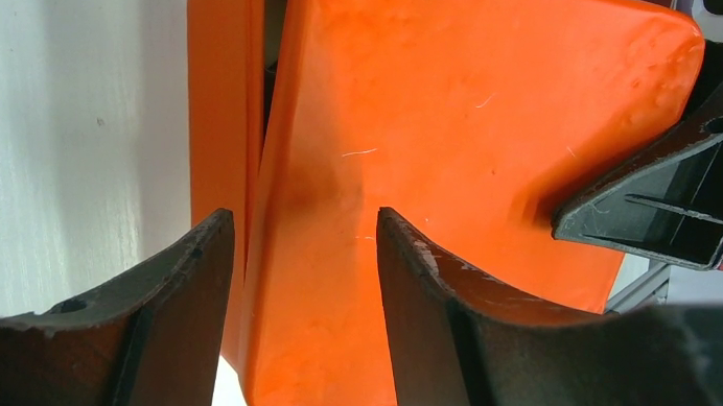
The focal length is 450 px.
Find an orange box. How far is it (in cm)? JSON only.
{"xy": [476, 78], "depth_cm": 15.8}
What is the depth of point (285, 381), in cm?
16.7
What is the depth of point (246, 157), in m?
0.15
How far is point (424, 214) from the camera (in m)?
0.17
